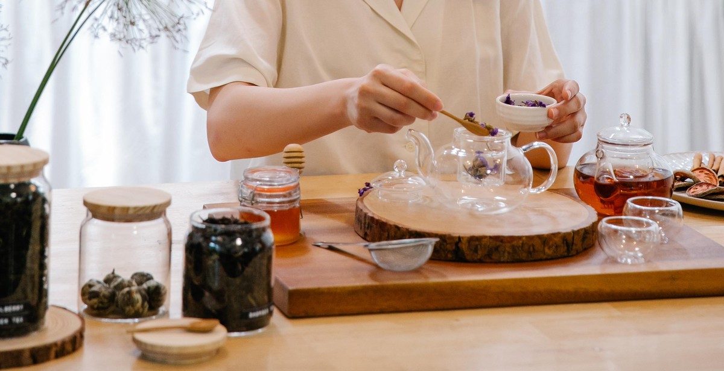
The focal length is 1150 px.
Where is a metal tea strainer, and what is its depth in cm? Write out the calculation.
Position in the image: (393, 252)
Endpoints: (312, 244), (431, 254)
Size in the image = sqrt((431 - 312)^2 + (254 - 244)^2) = 119 px
Real size: about 11.4 cm
Distance from the camera = focal length * real size / size in the image = 1150 * 11.4 / 119 = 110.2 cm
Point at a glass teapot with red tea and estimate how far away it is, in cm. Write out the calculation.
Position in the image: (621, 169)
Endpoints: (576, 193), (654, 152)
Size in the image = sqrt((654 - 576)^2 + (193 - 152)^2) = 88 px
Real size: about 10.2 cm
Distance from the camera = focal length * real size / size in the image = 1150 * 10.2 / 88 = 133.3 cm
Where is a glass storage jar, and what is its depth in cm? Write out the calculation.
Position in the image: (124, 255)
Endpoints: (120, 321), (131, 187)
Size in the image = sqrt((131 - 120)^2 + (321 - 187)^2) = 134 px
Real size: about 11.9 cm
Distance from the camera = focal length * real size / size in the image = 1150 * 11.9 / 134 = 102.1 cm
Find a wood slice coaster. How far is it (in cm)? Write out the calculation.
Position in the image: (485, 233)
Endpoints: (355, 222), (593, 233)
Size in the image = sqrt((593 - 355)^2 + (233 - 222)^2) = 238 px
Real size: about 24.8 cm
Distance from the camera = focal length * real size / size in the image = 1150 * 24.8 / 238 = 119.8 cm
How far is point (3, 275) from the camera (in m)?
0.923
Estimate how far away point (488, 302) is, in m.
1.089
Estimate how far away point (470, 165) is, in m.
1.232
